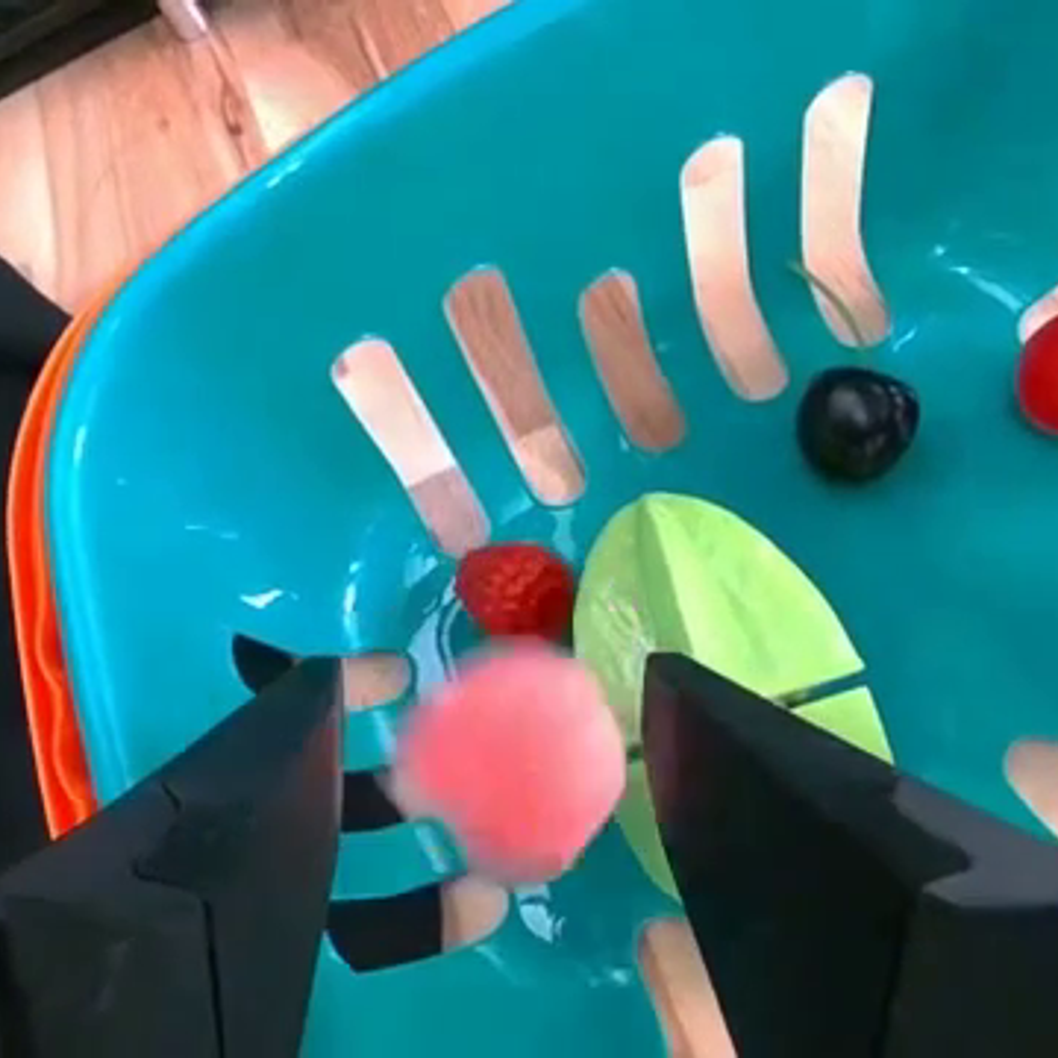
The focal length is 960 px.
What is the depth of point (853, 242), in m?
0.210
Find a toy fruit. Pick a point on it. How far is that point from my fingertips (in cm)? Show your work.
Where the fingertips would meet: at (509, 692), depth ≈ 10.9 cm
Toy fruit: at (509, 574), depth ≈ 20.8 cm
Forward = object depth - fingertip depth = 20.8 - 10.9 = 9.9 cm
Right of the fingertips ≈ 1.0 cm
Down from the fingertips ≈ -0.9 cm
Straight-line distance = √(forward² + right² + down²) = √(9.9² + 1.0² + (-0.9)²) = 10.0 cm
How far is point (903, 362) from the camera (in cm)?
21.4
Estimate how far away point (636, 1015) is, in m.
0.181
